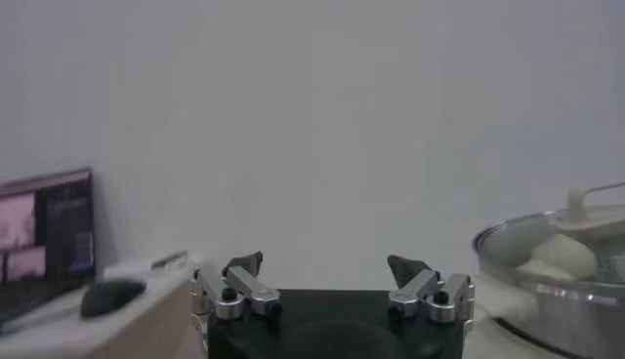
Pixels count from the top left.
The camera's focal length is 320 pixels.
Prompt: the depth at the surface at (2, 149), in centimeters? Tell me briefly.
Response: The estimated depth of the surface at (2, 149) from the camera is 79.5 cm.

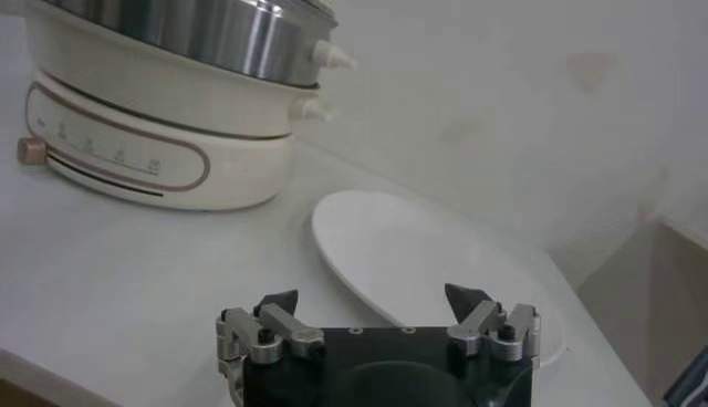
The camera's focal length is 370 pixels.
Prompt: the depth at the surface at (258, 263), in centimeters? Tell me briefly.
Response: The estimated depth of the surface at (258, 263) from the camera is 34.2 cm.

